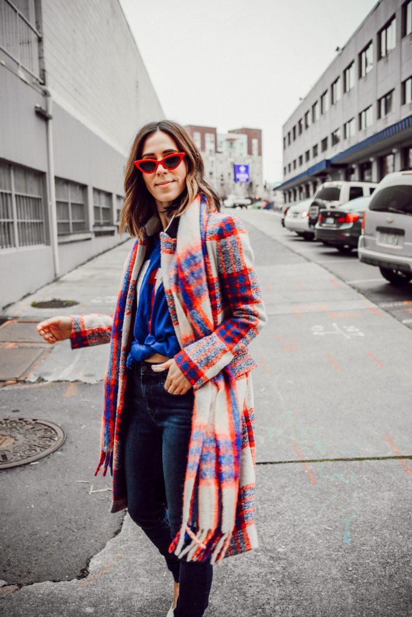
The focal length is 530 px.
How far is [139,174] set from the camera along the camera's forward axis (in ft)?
6.87

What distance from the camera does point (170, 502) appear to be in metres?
1.89

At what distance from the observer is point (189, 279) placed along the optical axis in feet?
5.82

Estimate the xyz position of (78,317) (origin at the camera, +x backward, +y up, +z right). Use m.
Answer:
(-2.19, -0.04, -0.53)

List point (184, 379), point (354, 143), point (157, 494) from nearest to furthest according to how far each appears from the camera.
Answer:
1. point (184, 379)
2. point (157, 494)
3. point (354, 143)

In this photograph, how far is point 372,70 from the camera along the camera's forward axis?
2931 centimetres

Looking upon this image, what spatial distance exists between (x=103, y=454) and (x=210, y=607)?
2.78 feet

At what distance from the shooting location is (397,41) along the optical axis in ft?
83.6

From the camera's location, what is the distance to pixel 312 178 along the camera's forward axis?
44188 millimetres

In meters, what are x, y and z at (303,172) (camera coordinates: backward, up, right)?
(-45.75, 11.73, 8.34)

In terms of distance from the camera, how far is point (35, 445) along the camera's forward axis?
12.9 ft

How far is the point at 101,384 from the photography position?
533 cm

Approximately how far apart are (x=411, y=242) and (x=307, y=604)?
275 inches

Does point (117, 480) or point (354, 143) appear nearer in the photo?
point (117, 480)

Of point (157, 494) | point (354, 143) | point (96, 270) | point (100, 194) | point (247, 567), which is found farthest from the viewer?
point (354, 143)

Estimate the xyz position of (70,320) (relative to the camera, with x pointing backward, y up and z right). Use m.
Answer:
(-2.19, -0.05, -0.56)

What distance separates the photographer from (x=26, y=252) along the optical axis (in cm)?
996

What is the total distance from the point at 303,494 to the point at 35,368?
357 centimetres

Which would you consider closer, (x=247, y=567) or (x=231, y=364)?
(x=231, y=364)

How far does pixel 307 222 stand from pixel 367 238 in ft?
30.1

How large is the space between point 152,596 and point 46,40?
11.8 m

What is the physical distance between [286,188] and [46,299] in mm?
51214
